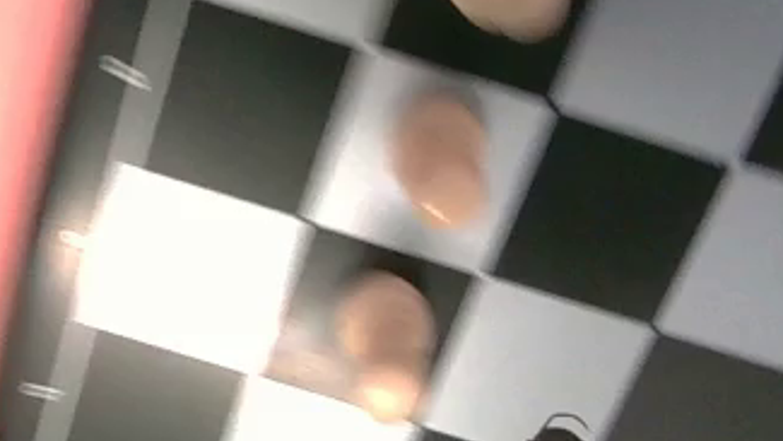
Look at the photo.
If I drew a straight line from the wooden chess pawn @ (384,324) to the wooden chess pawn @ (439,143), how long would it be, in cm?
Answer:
3.1 centimeters
